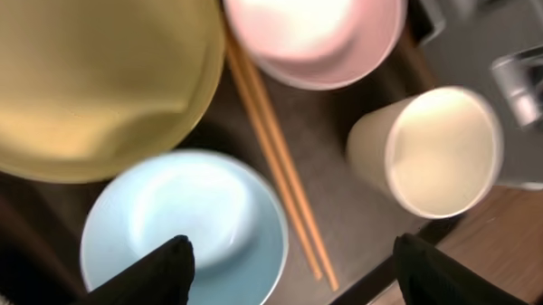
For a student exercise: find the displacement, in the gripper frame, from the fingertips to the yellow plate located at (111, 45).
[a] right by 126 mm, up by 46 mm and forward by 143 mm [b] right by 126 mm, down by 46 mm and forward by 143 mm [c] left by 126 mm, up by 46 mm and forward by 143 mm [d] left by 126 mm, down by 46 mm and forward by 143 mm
[c] left by 126 mm, up by 46 mm and forward by 143 mm

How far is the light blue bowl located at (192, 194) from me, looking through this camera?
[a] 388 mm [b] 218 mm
[b] 218 mm

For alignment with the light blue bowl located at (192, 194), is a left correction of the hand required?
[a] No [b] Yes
[b] Yes

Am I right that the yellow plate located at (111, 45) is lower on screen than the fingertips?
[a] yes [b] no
[b] no

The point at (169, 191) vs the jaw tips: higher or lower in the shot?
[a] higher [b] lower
[a] higher

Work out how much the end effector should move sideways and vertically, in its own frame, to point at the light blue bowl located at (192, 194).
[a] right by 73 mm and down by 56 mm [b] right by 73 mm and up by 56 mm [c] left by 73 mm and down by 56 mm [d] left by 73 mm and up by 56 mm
[c] left by 73 mm and down by 56 mm

